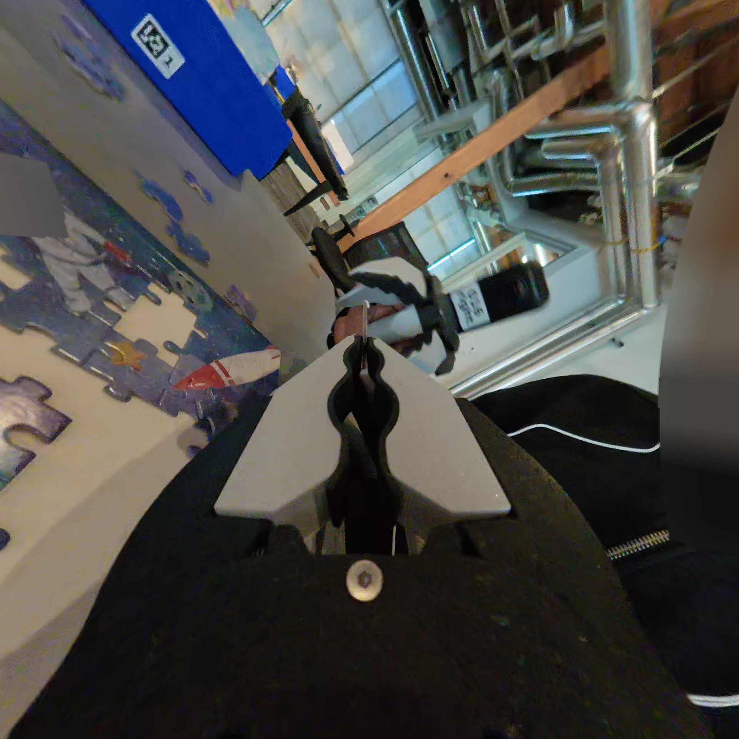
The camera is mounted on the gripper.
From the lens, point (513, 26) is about 3235 millimeters away.
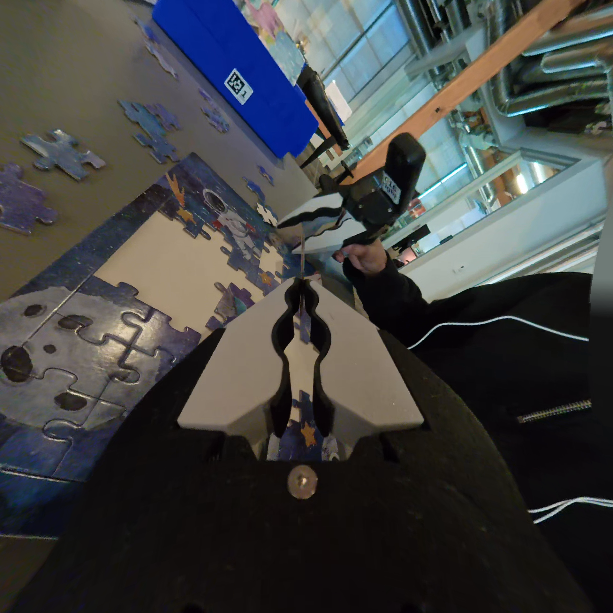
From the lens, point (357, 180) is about 2655 millimeters away.
